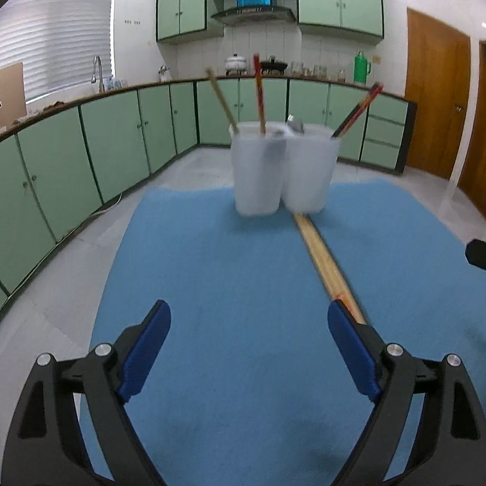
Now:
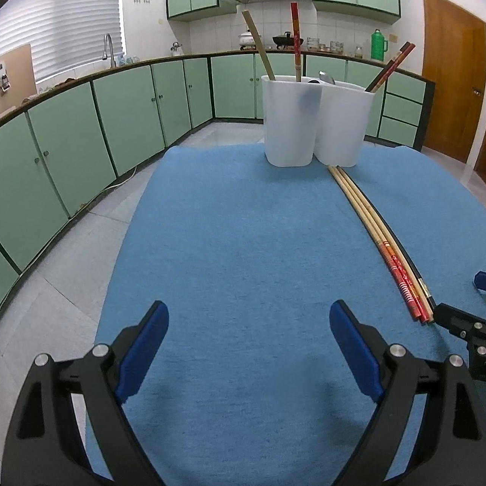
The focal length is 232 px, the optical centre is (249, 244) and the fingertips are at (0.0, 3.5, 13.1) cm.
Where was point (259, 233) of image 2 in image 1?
[221, 286]
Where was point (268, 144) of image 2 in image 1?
[236, 193]
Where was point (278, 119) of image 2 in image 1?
[244, 171]
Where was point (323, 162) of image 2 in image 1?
[289, 209]
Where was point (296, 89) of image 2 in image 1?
[260, 142]
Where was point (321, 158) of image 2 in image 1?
[288, 204]
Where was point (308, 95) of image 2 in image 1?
[272, 148]
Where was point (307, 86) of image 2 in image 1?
[271, 140]
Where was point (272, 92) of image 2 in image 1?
[238, 145]
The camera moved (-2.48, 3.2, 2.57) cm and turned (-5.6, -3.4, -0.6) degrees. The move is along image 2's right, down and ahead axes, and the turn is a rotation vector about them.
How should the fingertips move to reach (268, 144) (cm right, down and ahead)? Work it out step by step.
Same point in image 1: (236, 193)
Lens distortion: too large to triangulate
Estimated depth ≈ 29.8 cm
Right of the camera ≈ 2.5 cm
Down from the camera ≈ -13.7 cm
Offset = (right, down, depth) − fingertips = (2.5, -13.7, 29.8) − (0.0, 3.5, 13.1) = (2.5, -17.2, 16.7) cm
Between the fingers? no
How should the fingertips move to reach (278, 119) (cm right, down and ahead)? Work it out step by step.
Same point in image 1: (244, 171)
Lens distortion: too large to triangulate
Estimated depth ≈ 25.7 cm
Right of the camera ≈ 3.5 cm
Down from the camera ≈ -15.5 cm
Offset = (right, down, depth) − fingertips = (3.5, -15.5, 25.7) − (0.0, 3.5, 13.1) = (3.5, -19.0, 12.6) cm
Between the fingers? no
